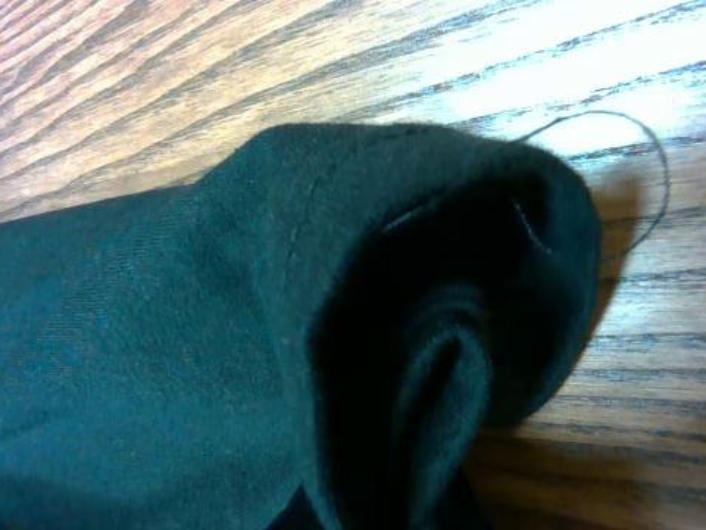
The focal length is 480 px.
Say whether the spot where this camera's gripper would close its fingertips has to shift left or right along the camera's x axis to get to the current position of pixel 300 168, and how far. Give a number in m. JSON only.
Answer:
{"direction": "left", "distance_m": 0.018}

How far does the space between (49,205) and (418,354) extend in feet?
0.495

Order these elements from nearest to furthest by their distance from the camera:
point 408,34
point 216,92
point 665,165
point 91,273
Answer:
1. point 665,165
2. point 408,34
3. point 216,92
4. point 91,273

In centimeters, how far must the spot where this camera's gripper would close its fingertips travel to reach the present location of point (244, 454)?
5.0

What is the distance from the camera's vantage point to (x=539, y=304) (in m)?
0.084

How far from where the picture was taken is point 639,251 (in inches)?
2.90

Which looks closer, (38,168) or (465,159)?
(465,159)

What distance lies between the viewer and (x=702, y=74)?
0.066m

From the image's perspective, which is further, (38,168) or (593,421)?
(38,168)

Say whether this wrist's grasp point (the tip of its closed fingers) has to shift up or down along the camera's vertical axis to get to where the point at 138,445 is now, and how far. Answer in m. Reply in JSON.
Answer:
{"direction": "down", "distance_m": 0.022}

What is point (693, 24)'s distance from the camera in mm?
66

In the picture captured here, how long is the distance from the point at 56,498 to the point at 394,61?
0.213m

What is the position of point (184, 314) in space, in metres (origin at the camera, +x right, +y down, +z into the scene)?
(-0.046, 0.013, 0.133)

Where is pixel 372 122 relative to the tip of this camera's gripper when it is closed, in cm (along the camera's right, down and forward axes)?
(-0.2, -6.4, 0.3)

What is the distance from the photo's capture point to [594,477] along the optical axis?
0.082 metres

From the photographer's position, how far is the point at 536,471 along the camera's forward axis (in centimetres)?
8.8

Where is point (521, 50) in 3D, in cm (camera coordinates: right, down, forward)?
(2.9, -3.7, 8.0)

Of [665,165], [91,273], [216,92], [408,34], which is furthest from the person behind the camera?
[91,273]

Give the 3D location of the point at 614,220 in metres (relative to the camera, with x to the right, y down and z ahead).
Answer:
(0.043, -0.007, 0.075)

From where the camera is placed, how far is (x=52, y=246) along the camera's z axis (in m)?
0.175

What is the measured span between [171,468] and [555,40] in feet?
0.493

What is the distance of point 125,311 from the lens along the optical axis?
146 mm

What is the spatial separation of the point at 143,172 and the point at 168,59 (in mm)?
33

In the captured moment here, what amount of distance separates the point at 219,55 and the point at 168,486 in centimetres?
12.6

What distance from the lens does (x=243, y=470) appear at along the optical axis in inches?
5.10
